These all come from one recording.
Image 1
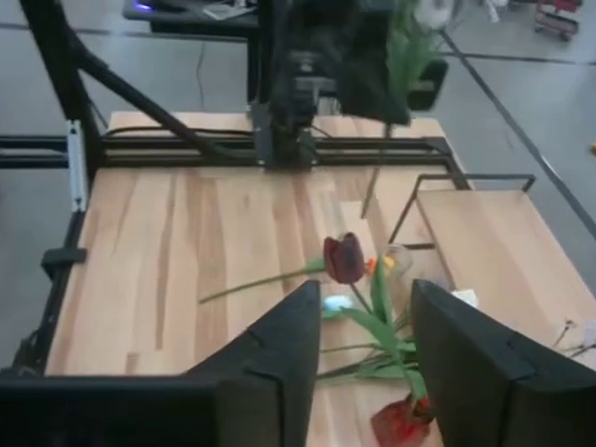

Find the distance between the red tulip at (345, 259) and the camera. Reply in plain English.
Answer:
I'd say 14.2 inches.
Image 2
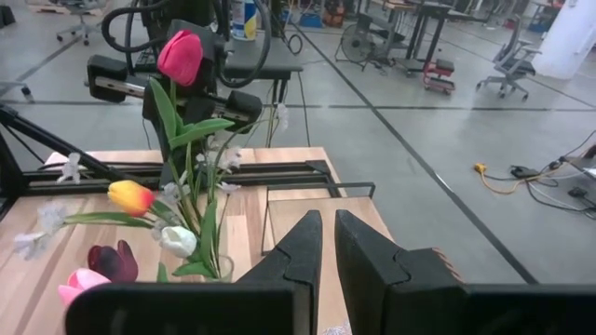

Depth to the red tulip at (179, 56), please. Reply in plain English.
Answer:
Somewhere near 10.7 inches.
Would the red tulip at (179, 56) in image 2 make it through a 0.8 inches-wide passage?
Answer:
no
